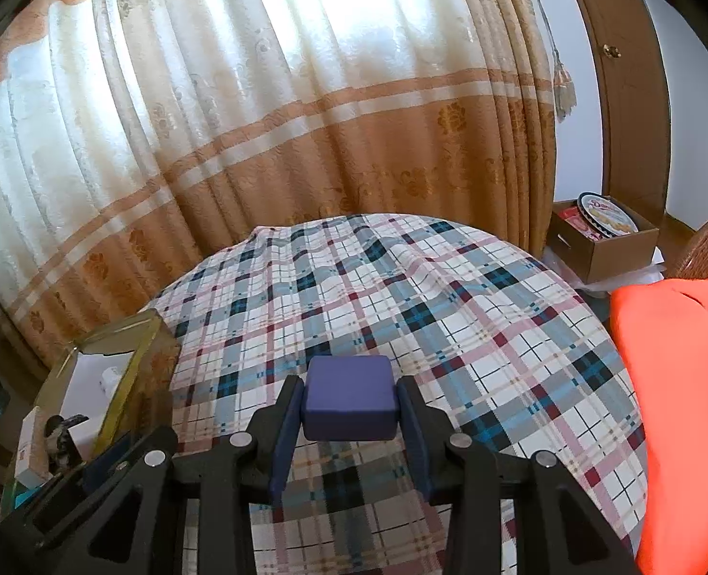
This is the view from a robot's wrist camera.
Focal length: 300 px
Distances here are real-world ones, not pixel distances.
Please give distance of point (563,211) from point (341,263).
83.2 cm
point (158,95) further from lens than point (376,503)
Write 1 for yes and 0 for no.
1
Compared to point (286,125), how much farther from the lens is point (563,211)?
27.9 cm
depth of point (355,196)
60.1 cm
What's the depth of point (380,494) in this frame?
12.5 cm
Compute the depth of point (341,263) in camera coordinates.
31.6 cm
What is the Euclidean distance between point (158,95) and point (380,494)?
69.1 cm
